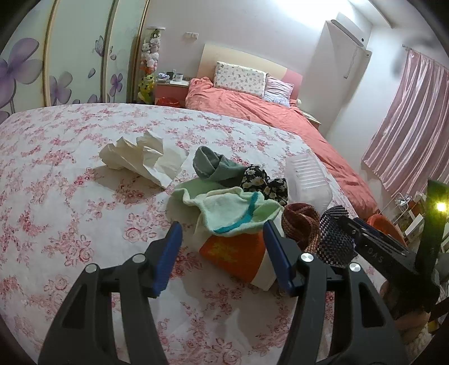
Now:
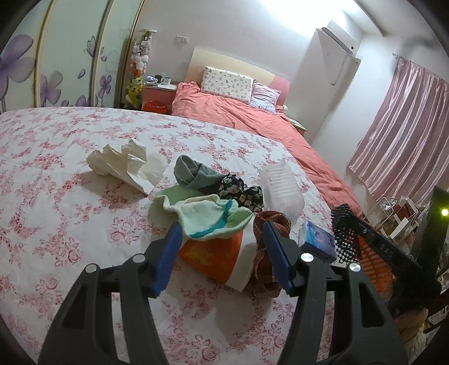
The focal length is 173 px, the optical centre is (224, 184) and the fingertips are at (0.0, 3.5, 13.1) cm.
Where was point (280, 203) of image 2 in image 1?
[308, 195]
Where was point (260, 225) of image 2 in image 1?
[290, 219]
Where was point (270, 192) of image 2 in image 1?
[297, 183]
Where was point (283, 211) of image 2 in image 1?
[311, 204]
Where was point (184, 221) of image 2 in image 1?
[207, 215]
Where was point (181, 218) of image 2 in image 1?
[203, 213]
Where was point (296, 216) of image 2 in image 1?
[323, 208]
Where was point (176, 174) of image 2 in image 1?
[196, 166]
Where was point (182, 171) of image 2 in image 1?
[202, 163]
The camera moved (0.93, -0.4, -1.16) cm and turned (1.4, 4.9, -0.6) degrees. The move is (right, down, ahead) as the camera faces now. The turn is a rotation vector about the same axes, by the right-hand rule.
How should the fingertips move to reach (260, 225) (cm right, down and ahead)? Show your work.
In image 1: (290, 219)
Lens distortion: too large to triangulate
Depth by eye ~ 14.0 cm
Right of the camera ~ 3.1 cm
Down from the camera ~ 3.4 cm
From the fingertips = (right, down, depth) - fingertips = (3.1, 3.4, 14.0) - (0.0, 3.5, 13.1) = (3.1, -0.1, 0.9) cm
Between the fingers? maybe
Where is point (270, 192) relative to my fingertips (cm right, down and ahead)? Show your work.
In image 1: (297, 183)
Lens distortion: too large to triangulate
Depth by eye ~ 18.3 cm
Right of the camera ~ 5.1 cm
Down from the camera ~ 0.9 cm
From the fingertips = (right, down, depth) - fingertips = (5.1, 0.9, 18.3) - (0.0, 3.5, 13.1) = (5.1, -2.6, 5.2) cm
Between the fingers? no
